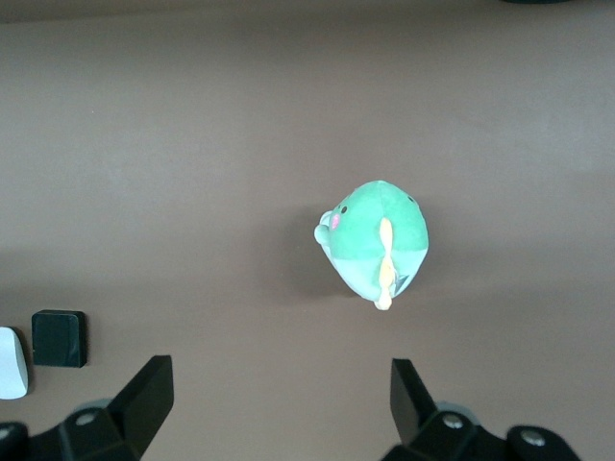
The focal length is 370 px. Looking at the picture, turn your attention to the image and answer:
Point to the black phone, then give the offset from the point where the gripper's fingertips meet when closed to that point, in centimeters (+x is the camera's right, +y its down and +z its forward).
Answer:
(58,338), offset (-36.7, 10.0, 38.9)

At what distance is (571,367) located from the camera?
55.2cm

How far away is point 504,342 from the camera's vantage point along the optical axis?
551 millimetres

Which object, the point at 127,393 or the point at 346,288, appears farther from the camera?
the point at 346,288

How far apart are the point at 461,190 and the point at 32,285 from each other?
0.656m

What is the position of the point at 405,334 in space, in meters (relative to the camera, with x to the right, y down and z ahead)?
(0.143, 0.154, 0.554)

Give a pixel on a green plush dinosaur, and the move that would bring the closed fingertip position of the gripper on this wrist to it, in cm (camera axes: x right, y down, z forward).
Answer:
(377, 241), offset (7.6, -5.0, 19.8)

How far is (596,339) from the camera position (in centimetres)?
54.7

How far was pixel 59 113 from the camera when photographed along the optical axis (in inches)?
21.02

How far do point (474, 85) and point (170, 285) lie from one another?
1.718 feet

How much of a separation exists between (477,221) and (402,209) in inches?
8.80

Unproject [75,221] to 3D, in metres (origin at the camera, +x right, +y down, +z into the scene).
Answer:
(-0.349, -0.016, 0.549)

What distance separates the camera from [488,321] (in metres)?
0.549

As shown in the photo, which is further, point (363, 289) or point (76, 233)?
point (76, 233)

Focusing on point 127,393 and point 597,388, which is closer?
point 127,393

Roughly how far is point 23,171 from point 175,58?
0.281 m

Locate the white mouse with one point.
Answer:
[11, 363]

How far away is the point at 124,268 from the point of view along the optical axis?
1.820ft

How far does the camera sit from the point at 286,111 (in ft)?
1.724

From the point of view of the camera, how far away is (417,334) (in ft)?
1.817
